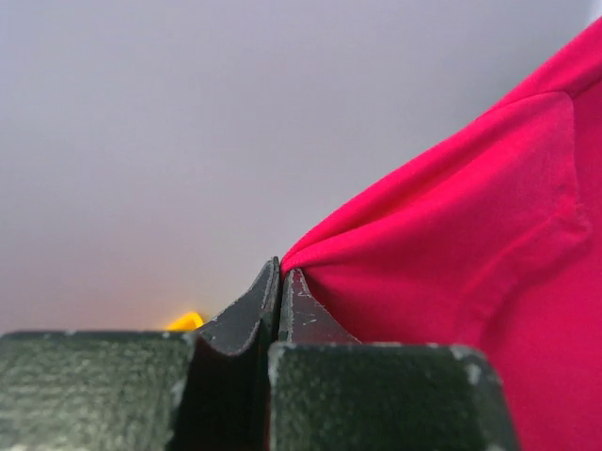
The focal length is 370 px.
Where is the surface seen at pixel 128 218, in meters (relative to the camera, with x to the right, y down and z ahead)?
(-0.228, -0.013, 0.488)

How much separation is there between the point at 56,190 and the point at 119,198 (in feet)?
0.225

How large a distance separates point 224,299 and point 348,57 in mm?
449

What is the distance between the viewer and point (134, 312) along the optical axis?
58.8 centimetres

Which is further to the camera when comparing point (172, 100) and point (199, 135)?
point (199, 135)

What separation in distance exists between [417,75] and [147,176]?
436 mm

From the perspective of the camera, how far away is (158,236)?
20.72 inches

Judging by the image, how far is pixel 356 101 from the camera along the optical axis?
1.827 feet

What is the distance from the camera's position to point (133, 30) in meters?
0.371

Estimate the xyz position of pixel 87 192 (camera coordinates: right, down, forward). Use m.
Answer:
(-0.256, -0.043, 0.441)

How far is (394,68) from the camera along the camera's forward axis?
0.554 metres

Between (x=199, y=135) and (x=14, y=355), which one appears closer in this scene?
(x=14, y=355)

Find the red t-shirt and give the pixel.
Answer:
[451, 262]

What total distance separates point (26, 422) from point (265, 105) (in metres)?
0.492

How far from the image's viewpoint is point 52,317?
0.520 meters

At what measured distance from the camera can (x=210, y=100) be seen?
0.448 meters

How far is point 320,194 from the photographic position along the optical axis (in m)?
0.631

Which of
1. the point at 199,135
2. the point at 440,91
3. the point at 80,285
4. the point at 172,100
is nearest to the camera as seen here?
the point at 172,100
